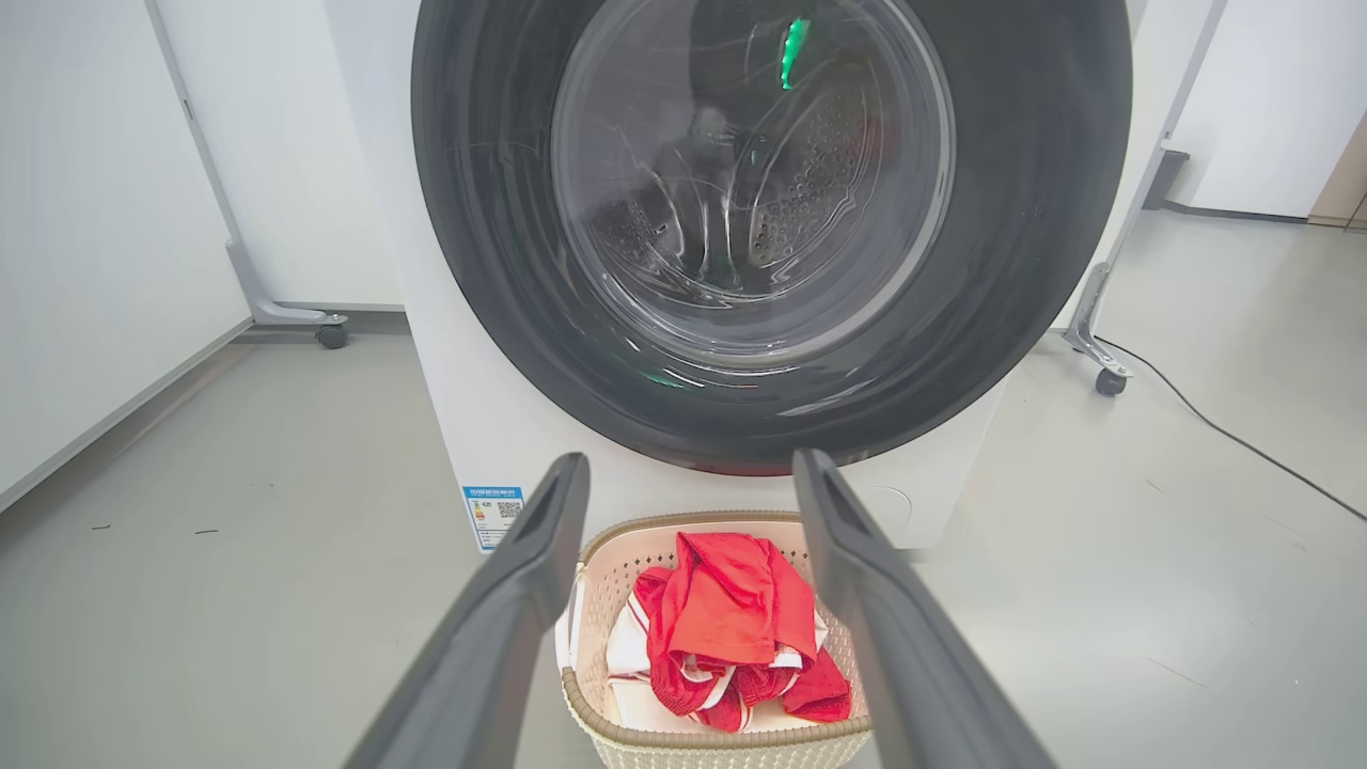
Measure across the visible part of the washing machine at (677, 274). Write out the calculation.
Real span ≈ 49.4 cm
Opposite edges: (397, 274), (1080, 274)
Span in the image = 1080 - 397 = 683 px
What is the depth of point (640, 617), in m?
0.479
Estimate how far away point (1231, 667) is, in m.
0.517
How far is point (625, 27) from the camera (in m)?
0.352
